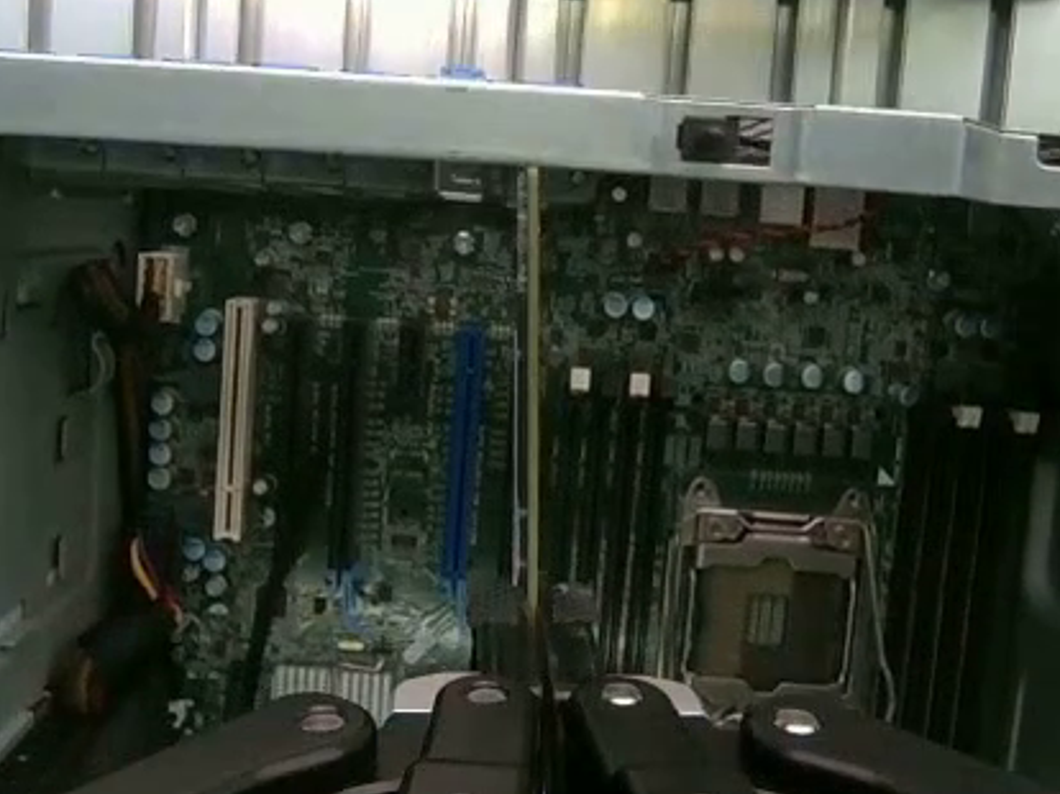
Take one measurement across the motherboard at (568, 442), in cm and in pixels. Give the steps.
Actual size ≈ 27.5 cm
Edge pixels: (146, 461), (906, 428)
Size in the image = √((906 − 146)² + (461 − 428)²) = 761 px
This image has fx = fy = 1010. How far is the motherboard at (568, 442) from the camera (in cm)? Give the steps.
Depth = focal length × actual size ÷ size in the image = 1010 × 27.5 ÷ 761 = 36.5 cm
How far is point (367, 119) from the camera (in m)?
0.210
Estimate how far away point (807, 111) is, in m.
0.209
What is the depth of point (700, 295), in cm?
36.2
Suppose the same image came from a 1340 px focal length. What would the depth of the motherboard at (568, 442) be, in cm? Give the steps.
Depth = focal length × actual size ÷ size in the image = 1340 × 27.5 ÷ 761 = 48.4 cm
